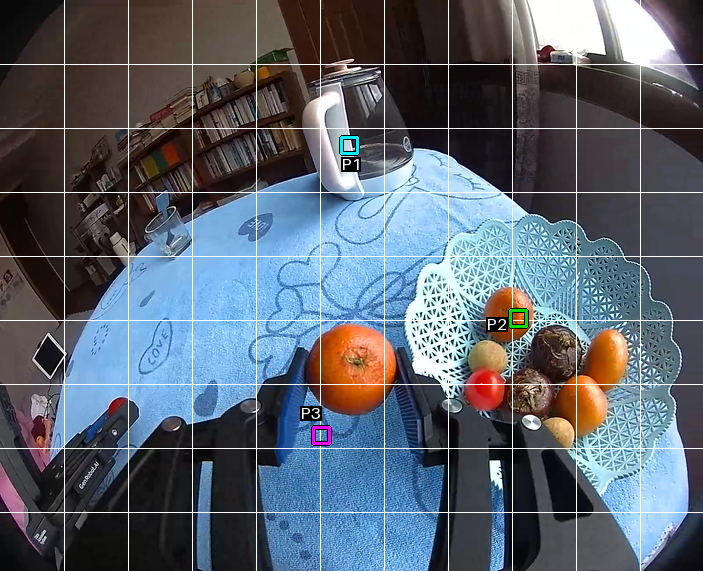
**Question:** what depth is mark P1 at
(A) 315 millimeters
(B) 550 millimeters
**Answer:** (A)

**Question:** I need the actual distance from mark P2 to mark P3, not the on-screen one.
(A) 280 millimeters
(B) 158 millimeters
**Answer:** (B)

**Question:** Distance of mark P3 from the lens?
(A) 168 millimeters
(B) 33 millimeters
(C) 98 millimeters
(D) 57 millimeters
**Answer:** (A)

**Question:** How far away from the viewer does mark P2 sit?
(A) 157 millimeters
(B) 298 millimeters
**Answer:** (A)

